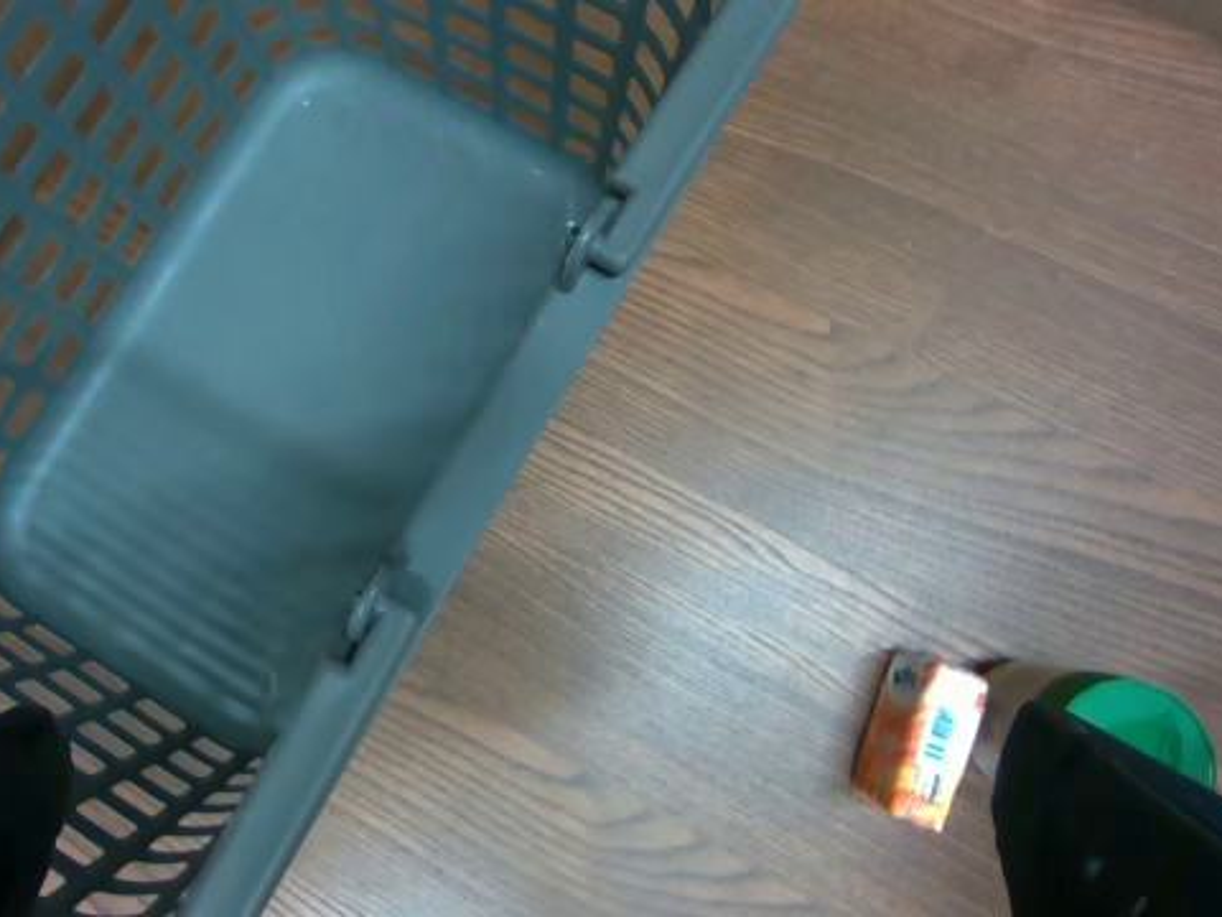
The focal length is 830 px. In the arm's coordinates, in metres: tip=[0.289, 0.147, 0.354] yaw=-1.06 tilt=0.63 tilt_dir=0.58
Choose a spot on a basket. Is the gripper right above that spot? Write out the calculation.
Basket: pixel (161, 266)
Where the gripper would land: (538, 638)
Gap right in the image: about -0.215 m
Gap up in the image: about 0.205 m
Image right, in the arm's axes = (cos(yaw), sin(yaw)) = (cos(-1.06), sin(-1.06)) = (0.489, -0.872)
Image up, in the arm's axes = (-sin(yaw), cos(yaw)) = (0.872, 0.489)
Move = gap right * image right + gap up * image up = -0.215 * (0.489, -0.872) + 0.205 * (0.872, 0.489) = (0.074, 0.288) m
New position = tip + move = (0.289, 0.147) + (0.074, 0.288) = (0.363, 0.435) m
Distance to move = sqrt(0.074^2 + 0.288^2) = 0.297 m
Lined up (within 0.02 m)? 0.297 >= 0.02, so no
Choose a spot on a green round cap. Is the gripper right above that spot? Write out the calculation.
Green round cap: pixel (1123, 704)
Where the gripper would land: (538, 638)
Gap right in the image: about 0.251 m
Gap up in the image: about -0.023 m
Image right, in the arm's axes = (cos(yaw), sin(yaw)) = (cos(-1.06), sin(-1.06)) = (0.489, -0.872)
Image up, in the arm's axes = (-sin(yaw), cos(yaw)) = (0.872, 0.489)
Move = gap right * image right + gap up * image up = 0.251 * (0.489, -0.872) + (-0.023) * (0.872, 0.489) = (0.103, -0.230) m
New position = tip + move = (0.289, 0.147) + (0.103, -0.230) = (0.392, -0.083) m
Distance to move = sqrt(0.103^2 + (-0.230)^2) = 0.252 m
Lined up (within 0.02 m)? 0.252 >= 0.02, so no
